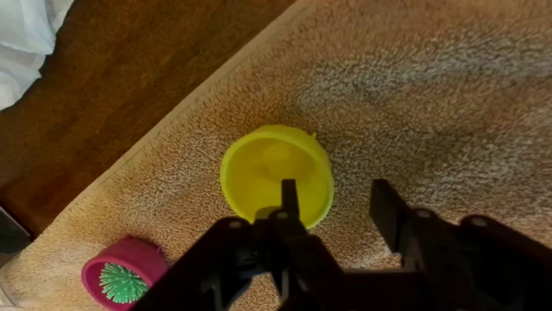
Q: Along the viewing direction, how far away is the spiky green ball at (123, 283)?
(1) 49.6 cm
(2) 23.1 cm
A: 2
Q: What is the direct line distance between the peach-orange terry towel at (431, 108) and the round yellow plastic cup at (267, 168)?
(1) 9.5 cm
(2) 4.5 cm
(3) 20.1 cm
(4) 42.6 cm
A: 1
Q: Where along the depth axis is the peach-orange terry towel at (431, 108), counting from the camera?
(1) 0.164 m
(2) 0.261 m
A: 1
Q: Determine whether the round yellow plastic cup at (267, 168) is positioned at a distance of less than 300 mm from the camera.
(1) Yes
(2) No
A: 1
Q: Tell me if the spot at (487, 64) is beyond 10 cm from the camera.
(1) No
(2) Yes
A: 2
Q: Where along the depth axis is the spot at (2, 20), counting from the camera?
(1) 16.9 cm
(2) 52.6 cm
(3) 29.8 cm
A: 1
